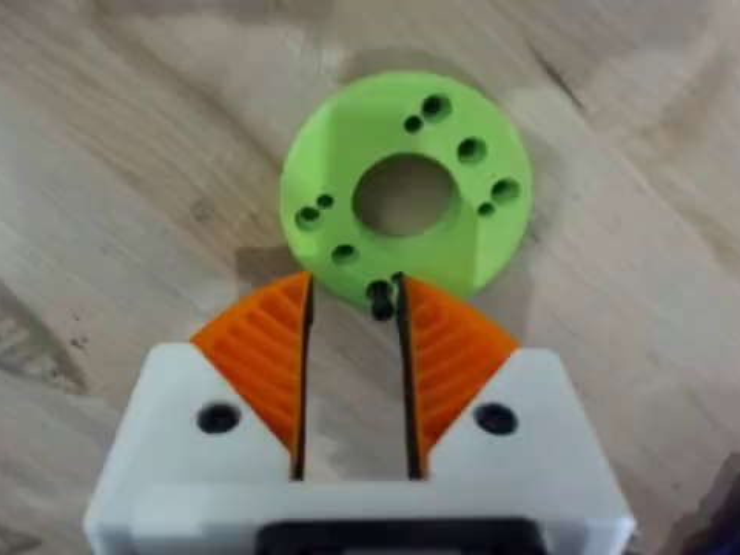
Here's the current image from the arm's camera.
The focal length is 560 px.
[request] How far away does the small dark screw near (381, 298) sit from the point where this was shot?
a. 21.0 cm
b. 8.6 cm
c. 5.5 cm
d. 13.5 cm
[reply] a
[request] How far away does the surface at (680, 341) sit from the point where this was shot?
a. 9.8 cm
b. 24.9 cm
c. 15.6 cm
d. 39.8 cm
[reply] b
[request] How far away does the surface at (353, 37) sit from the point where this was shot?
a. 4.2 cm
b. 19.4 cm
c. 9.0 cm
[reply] b
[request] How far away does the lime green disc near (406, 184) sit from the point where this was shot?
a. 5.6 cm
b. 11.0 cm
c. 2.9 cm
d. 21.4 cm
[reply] d
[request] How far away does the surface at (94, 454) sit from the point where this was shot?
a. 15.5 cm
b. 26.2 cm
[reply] b
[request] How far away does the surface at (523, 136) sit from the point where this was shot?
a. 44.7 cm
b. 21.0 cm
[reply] b
